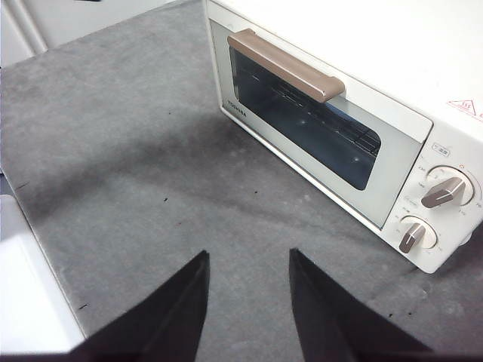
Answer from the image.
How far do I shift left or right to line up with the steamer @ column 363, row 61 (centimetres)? 9.8 cm right
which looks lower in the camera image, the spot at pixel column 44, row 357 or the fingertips The spot at pixel column 44, row 357
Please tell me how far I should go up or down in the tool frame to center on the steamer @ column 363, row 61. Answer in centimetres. 6.1 cm up
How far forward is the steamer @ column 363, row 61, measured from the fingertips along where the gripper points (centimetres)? About 20.2 cm
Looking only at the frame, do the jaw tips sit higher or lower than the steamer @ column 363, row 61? Lower
